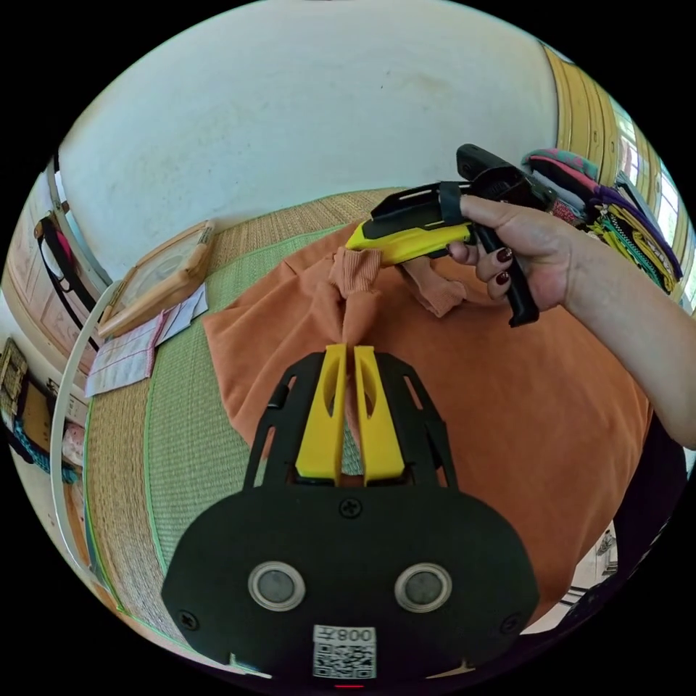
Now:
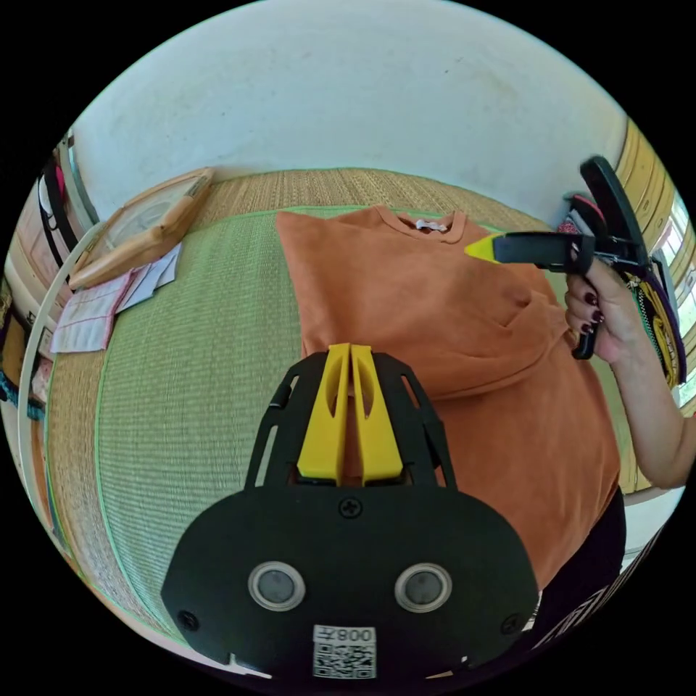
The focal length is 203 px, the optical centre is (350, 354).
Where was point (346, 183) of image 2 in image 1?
[329, 210]
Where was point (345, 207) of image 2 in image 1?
[334, 228]
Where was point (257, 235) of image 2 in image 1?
[270, 264]
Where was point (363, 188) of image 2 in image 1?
[344, 209]
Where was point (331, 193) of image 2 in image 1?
[320, 220]
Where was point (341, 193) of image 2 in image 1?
[328, 218]
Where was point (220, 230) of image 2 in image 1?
[236, 267]
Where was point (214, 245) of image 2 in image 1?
[236, 278]
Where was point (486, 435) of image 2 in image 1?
[500, 363]
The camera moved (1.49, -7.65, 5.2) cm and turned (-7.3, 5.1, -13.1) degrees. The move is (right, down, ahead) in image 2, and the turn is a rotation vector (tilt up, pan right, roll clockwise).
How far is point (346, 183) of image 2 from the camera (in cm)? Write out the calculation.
In image 1: (329, 210)
Lens distortion: too large to triangulate
Estimated depth ≈ 46.8 cm
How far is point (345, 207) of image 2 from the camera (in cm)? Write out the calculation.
In image 1: (334, 228)
Lens distortion: too large to triangulate
Estimated depth ≈ 39.6 cm
